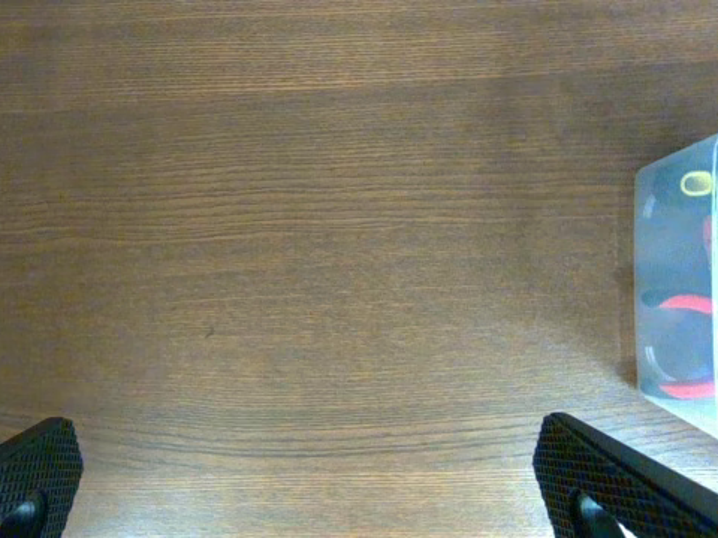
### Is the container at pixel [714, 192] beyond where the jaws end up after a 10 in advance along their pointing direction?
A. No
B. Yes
A

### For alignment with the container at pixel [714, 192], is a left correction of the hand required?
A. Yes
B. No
B

